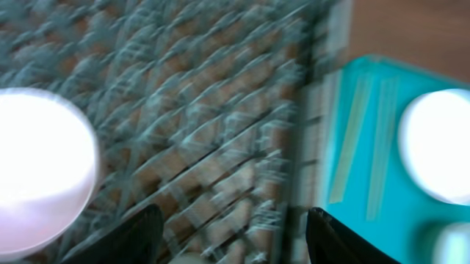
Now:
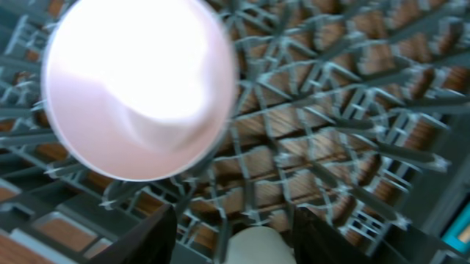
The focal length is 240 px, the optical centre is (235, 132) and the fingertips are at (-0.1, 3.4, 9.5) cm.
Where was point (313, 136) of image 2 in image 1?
[239, 171]
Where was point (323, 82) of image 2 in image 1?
[226, 133]
